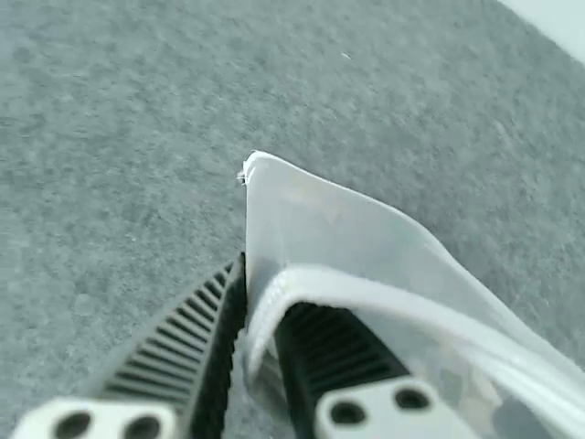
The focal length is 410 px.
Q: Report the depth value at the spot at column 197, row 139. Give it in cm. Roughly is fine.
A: around 31 centimetres
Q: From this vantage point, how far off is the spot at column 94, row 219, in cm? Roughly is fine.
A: around 28 centimetres
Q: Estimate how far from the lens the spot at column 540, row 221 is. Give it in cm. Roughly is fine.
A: around 35 centimetres
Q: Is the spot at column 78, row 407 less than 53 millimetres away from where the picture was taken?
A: nope
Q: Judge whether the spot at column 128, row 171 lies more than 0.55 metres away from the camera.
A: nope
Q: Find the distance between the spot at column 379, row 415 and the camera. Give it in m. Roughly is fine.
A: around 0.07 metres
